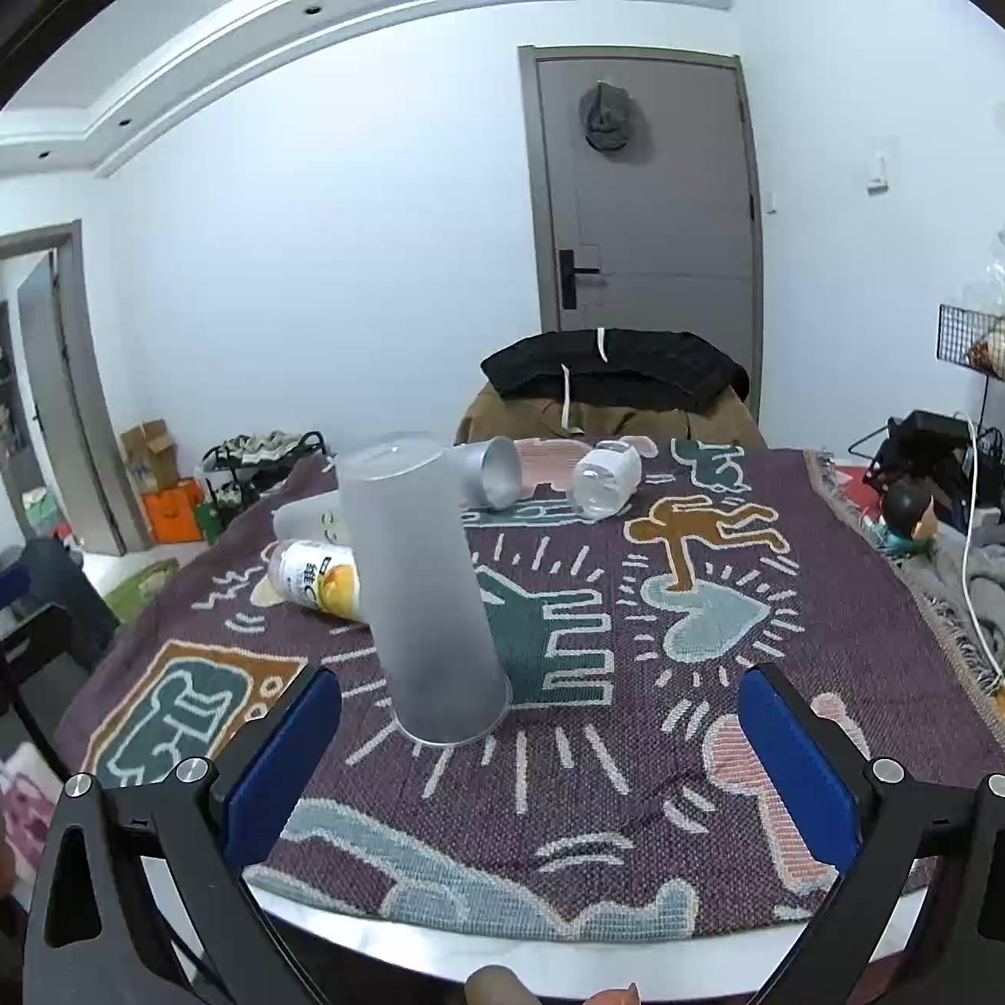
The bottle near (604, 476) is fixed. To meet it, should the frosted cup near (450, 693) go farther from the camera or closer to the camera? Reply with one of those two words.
Farther.
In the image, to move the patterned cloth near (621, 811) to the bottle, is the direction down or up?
Up.
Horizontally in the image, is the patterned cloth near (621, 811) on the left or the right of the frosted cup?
Right.
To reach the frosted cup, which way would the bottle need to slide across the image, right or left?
Left.
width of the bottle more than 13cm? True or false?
False.
